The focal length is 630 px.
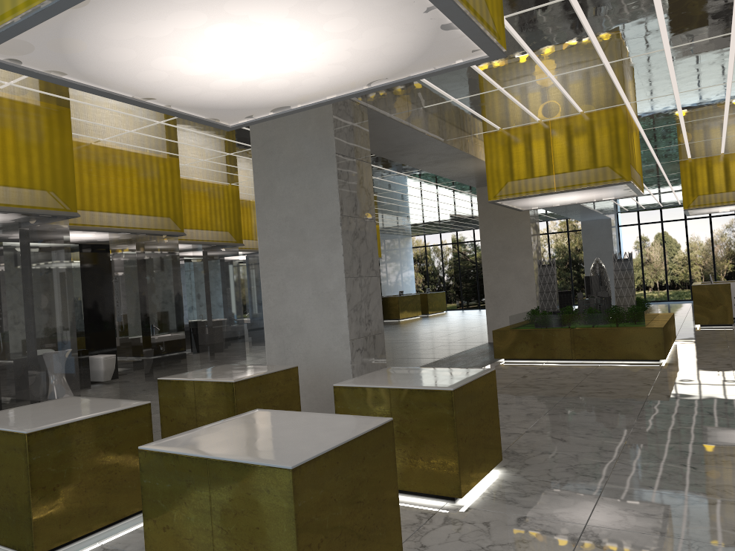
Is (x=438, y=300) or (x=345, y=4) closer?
(x=345, y=4)

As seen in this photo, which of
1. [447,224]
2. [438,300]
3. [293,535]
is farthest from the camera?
[438,300]

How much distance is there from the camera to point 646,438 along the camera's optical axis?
30.3 ft

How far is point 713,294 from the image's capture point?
25.3 meters

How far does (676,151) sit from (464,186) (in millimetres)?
6810

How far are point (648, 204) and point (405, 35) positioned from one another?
40159mm

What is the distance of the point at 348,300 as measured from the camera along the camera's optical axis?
10385 millimetres

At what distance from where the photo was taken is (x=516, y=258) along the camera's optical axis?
2311cm

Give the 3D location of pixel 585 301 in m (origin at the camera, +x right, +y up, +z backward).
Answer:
(5.69, -0.73, -19.14)

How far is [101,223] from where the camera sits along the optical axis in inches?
527

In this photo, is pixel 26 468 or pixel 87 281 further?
pixel 87 281

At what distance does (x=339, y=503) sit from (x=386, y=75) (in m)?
3.91

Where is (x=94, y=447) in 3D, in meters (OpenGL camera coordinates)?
(-2.50, -1.61, -5.49)

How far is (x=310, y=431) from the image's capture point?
15.4ft

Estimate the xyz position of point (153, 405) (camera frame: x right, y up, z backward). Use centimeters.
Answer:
(-439, -273, -1256)

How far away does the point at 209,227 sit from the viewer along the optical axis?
63.9 ft

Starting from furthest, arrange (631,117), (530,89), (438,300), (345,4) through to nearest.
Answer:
(438,300) → (631,117) → (530,89) → (345,4)

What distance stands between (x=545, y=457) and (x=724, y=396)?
17.3ft

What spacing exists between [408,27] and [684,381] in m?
11.0

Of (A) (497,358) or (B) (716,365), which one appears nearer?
(B) (716,365)

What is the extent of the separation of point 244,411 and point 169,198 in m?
9.37

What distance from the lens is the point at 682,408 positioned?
36.6 feet

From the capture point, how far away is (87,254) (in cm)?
1656
